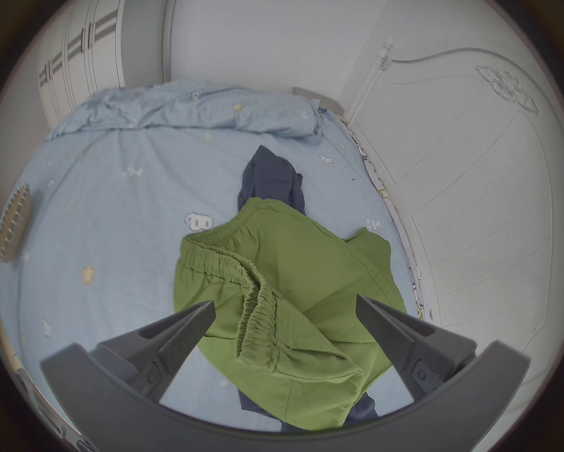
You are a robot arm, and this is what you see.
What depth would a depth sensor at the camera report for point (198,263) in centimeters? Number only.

17.3

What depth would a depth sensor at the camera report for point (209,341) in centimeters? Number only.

14.1

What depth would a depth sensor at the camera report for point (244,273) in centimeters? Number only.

16.5

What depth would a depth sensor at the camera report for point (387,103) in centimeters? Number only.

46.0

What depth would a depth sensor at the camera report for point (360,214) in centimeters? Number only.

37.7

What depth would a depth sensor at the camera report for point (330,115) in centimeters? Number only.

70.8

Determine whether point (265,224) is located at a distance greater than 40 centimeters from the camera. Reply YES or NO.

NO

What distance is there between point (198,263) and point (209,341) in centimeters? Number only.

9.6

